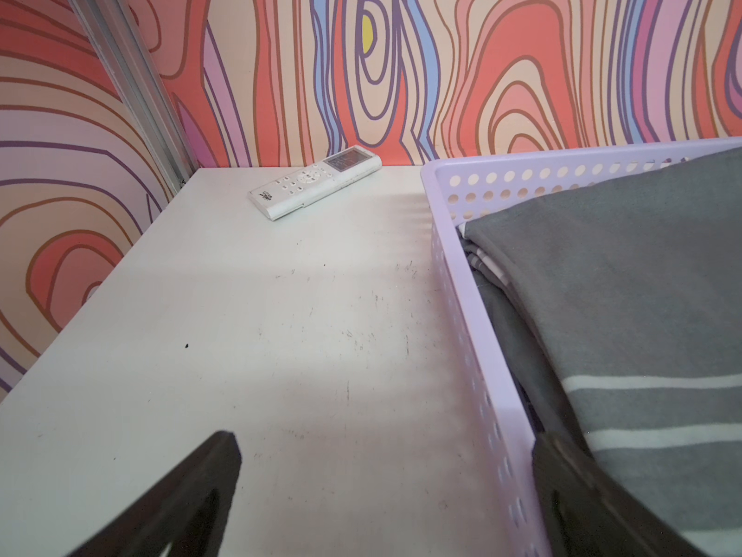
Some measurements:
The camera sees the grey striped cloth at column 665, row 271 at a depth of 191 millimeters.
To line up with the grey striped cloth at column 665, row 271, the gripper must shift right.
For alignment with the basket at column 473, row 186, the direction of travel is right.
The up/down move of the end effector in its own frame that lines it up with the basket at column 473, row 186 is 33 millimeters up.
